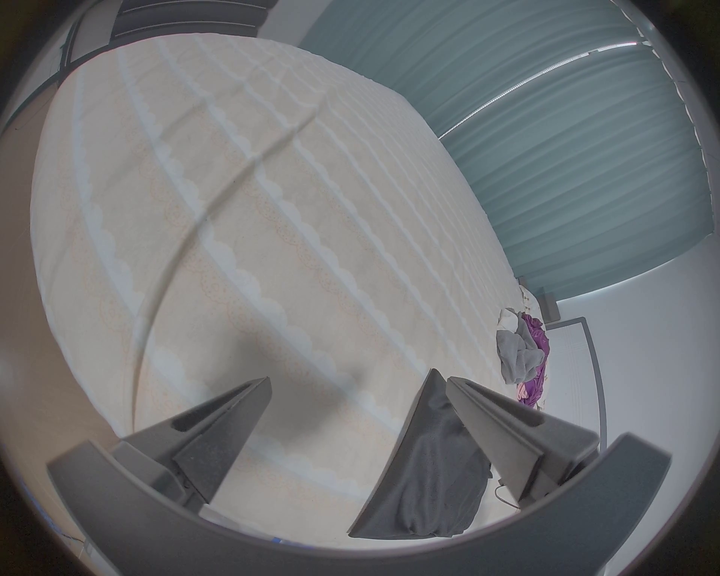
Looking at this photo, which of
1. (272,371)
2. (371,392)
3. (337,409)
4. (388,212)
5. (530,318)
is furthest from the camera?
(530,318)

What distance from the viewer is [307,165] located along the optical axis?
0.201 m

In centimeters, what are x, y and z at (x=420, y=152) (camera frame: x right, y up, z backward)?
(19.0, 42.7, -51.6)

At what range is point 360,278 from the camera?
20.7cm

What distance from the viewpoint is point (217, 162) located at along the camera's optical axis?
0.130 metres

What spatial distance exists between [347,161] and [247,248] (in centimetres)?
20.5

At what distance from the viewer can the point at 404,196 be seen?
330 millimetres

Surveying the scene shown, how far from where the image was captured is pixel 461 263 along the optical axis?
1.359 feet

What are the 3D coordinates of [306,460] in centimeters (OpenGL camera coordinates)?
(-4.0, -13.1, -11.5)

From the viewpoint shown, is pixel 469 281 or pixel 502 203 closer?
pixel 469 281

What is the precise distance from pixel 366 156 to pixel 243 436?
37.2 cm

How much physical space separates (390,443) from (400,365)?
3.37 inches

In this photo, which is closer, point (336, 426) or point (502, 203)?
point (336, 426)

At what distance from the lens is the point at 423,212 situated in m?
0.357

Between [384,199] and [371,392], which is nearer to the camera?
[371,392]

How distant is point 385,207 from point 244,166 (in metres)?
0.197

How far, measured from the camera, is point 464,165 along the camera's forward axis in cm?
114.8

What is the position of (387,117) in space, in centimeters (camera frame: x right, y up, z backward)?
(8.0, 50.2, -45.1)

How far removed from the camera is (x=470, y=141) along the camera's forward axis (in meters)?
1.027

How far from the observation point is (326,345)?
0.159 m

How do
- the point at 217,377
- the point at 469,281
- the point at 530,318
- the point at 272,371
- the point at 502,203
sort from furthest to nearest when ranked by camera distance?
the point at 502,203
the point at 530,318
the point at 469,281
the point at 272,371
the point at 217,377

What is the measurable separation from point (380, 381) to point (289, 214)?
186 mm

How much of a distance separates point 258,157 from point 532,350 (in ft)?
2.365
